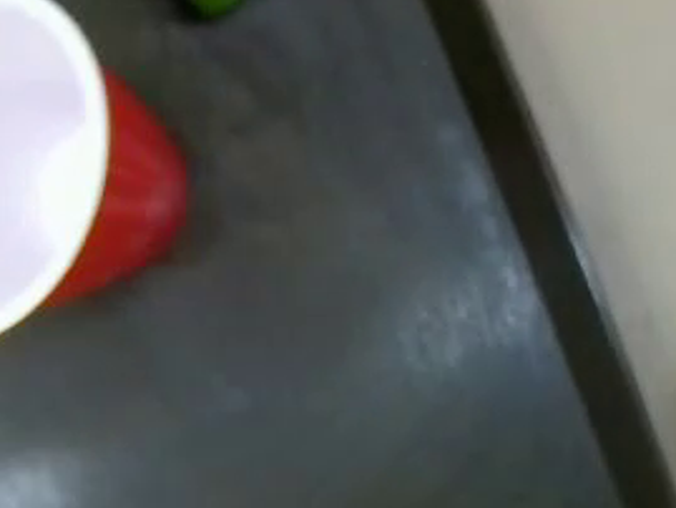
Query: Quick one: depth of point (390,11)? (Unit: meters) Answer in JSON.
Result: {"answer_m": 0.327}
Query: How far does the camera sit from point (611,132)? (Unit: meters) Answer in JSON.
Result: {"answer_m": 0.313}
Query: Is point (18,474) less than 0.79 m out from the lens? Answer in JSON.
Result: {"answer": true}
Query: From the camera, how far is point (285,388)? (Unit: meters) Answer in JSON.
Result: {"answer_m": 0.328}
Query: Say the depth of point (441,169). (Unit: meters) Answer in JSON.
Result: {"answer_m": 0.320}
Query: Camera distance of point (584,305)? (Unit: meters) Answer in JSON.
Result: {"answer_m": 0.290}
